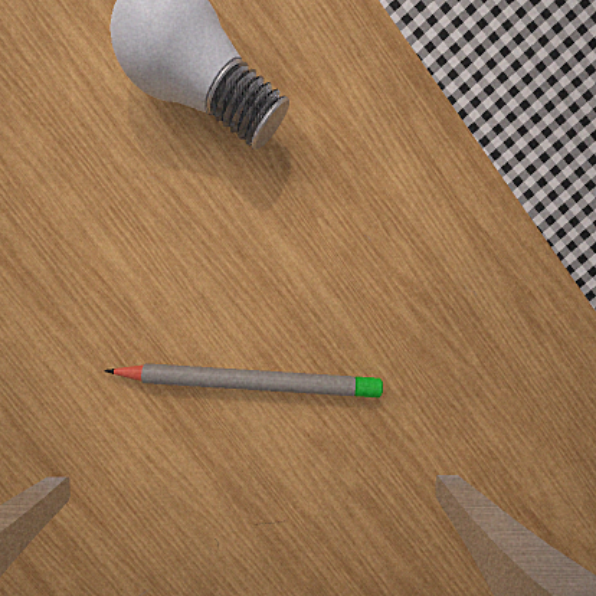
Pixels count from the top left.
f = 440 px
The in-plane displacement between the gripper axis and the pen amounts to 0.01 metres left and 0.01 metres up.
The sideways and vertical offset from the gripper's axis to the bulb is 0.03 metres left and 0.14 metres up.
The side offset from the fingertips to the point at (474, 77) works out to 0.10 metres right.
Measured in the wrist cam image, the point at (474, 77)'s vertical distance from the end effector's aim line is 0.15 metres up.
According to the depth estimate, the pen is 0.21 metres from the camera.
